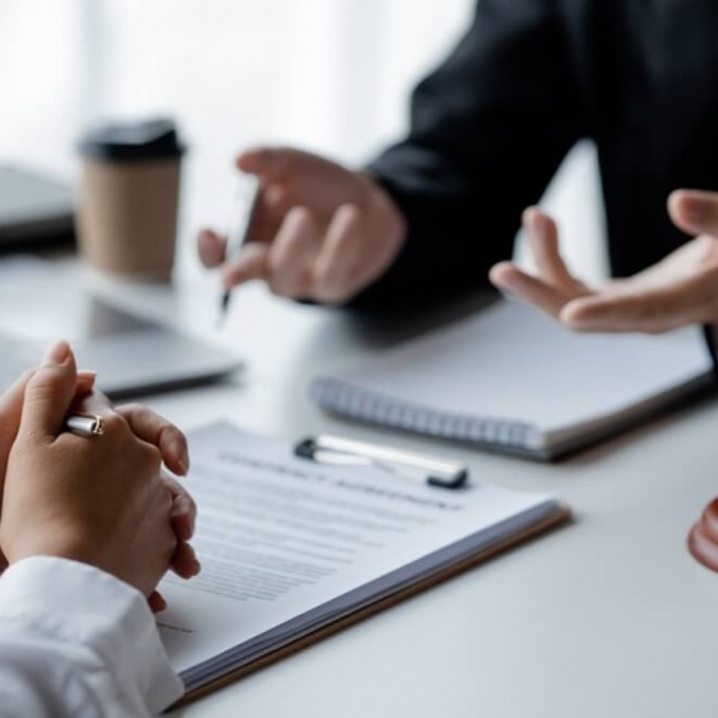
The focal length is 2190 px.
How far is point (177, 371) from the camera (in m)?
1.422
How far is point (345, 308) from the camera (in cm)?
159.3
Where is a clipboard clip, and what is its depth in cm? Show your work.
Position in the image: (384, 460)
Edge pixels: (297, 444), (467, 477)
Span in the image = √((467 - 297)² + (477 - 444)²) = 173 px
Actual span ≈ 9.9 cm
Depth = focal length × actual span / span in the image = 2190 × 9.9 / 173 = 125.3 cm
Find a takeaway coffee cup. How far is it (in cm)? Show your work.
Position in the image: (129, 198)
Edge pixels: (127, 277), (134, 122)
Span in the image = √((134 - 127)² + (277 - 122)²) = 155 px
Actual span ≈ 12.0 cm
Depth = focal length × actual span / span in the image = 2190 × 12.0 / 155 = 169.5 cm
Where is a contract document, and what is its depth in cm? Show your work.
Position in the image: (316, 547)
Edge pixels: (161, 588), (555, 499)
Span in the image = √((555 - 161)² + (588 - 499)²) = 404 px
Actual span ≈ 21.2 cm
Depth = focal length × actual span / span in the image = 2190 × 21.2 / 404 = 114.9 cm
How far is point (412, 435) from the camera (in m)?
1.328
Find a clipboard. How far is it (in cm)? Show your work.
Position in the image: (387, 598)
Edge pixels: (171, 707), (565, 506)
Span in the image = √((565 - 171)² + (707 - 506)²) = 442 px
Actual span ≈ 22.4 cm
Depth = focal length × actual span / span in the image = 2190 × 22.4 / 442 = 111.0 cm
